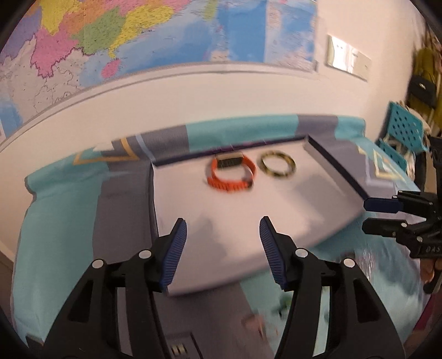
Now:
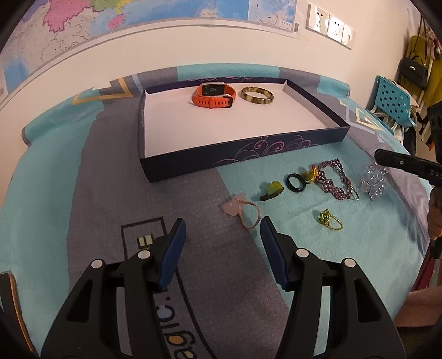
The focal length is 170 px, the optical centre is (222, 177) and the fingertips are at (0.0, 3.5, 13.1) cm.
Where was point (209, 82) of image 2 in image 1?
[224, 153]
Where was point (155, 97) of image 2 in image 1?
[164, 171]
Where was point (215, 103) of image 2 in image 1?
[233, 188]
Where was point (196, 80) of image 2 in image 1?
[209, 150]
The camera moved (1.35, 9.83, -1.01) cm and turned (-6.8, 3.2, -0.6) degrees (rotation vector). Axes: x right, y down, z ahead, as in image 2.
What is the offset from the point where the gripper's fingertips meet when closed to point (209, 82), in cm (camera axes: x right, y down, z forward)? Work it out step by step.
Match in image 1: (224, 153)
Lens distortion: too large to triangulate
Estimated depth ~ 27.0 cm
Right of the camera ~ -2.3 cm
Down from the camera ~ -17.1 cm
Offset = (right, down, depth) - fingertips = (-2.3, -17.1, 27.0) - (0.0, 3.5, 13.1) = (-2.3, -20.6, 13.9) cm
Would closing now pinch that exact spot? no
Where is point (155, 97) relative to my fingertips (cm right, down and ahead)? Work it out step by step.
Match in image 1: (164, 171)
Lens distortion: too large to triangulate
Estimated depth ~ 25.0 cm
Right of the camera ~ -11.4 cm
Down from the camera ~ -13.7 cm
Offset = (right, down, depth) - fingertips = (-11.4, -13.7, 25.0) - (0.0, 3.5, 13.1) = (-11.4, -17.2, 11.9) cm
Would closing now pinch that exact spot? no
